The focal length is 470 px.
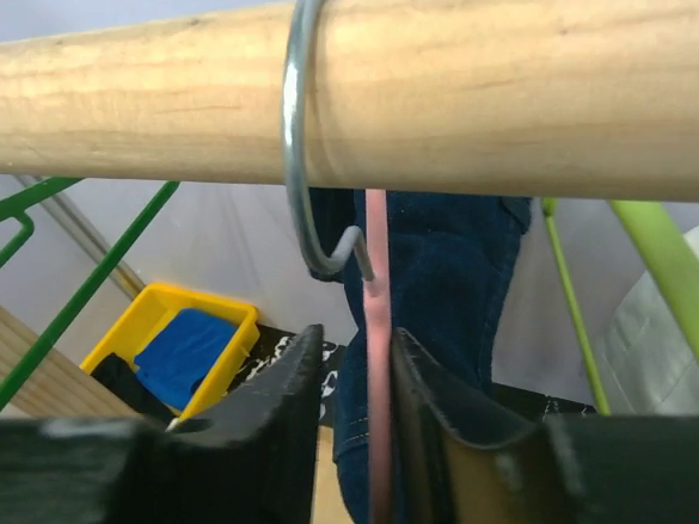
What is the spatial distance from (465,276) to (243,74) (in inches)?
6.64

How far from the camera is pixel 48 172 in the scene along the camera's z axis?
96 millimetres

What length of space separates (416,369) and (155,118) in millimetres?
71

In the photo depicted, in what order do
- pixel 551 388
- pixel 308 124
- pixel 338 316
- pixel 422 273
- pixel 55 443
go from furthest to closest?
pixel 338 316, pixel 551 388, pixel 422 273, pixel 308 124, pixel 55 443

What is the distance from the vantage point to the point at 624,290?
1.346 feet

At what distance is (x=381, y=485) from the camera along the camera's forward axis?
10.8 cm

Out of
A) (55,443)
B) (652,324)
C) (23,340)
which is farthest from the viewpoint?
(23,340)

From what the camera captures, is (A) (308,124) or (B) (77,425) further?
(A) (308,124)

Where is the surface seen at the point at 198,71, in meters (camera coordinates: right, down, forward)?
(-0.021, -0.027, 0.068)

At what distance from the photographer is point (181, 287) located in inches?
32.07

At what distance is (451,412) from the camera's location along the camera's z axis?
0.08 metres

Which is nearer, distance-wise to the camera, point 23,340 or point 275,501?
point 275,501

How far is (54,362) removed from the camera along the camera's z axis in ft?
1.20

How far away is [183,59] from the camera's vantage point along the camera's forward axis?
6.9 centimetres

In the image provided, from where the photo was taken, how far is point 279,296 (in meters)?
0.69

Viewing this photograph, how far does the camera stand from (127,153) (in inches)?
3.16

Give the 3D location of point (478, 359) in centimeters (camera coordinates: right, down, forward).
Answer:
(6.0, 4.5, 21.4)

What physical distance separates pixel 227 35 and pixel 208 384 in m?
0.67

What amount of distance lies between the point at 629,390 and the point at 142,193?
0.59m

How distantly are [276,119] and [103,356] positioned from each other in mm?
833

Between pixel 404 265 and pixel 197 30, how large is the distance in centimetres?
14.4

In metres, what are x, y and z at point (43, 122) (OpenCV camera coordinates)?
(-0.054, -0.025, 0.084)

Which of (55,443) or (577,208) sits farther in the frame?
(577,208)
